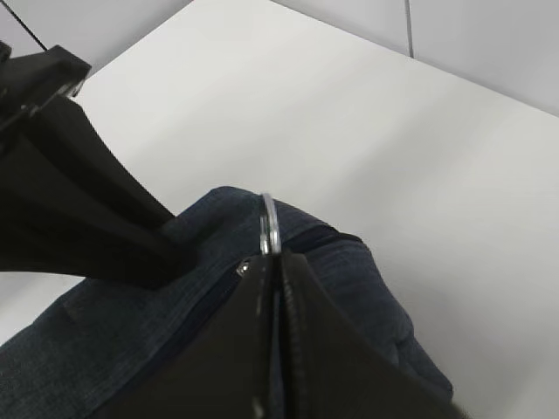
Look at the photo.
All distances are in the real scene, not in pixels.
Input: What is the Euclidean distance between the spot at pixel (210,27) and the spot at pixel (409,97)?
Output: Around 35.9 centimetres
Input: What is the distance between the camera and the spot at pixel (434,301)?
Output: Around 31.6 centimetres
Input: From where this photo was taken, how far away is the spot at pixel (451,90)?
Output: Around 42.6 centimetres
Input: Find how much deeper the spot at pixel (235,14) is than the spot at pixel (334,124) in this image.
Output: Around 20.4 centimetres
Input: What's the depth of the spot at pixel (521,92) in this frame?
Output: Around 38.7 centimetres
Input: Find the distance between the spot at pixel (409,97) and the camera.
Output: Around 43.9 centimetres
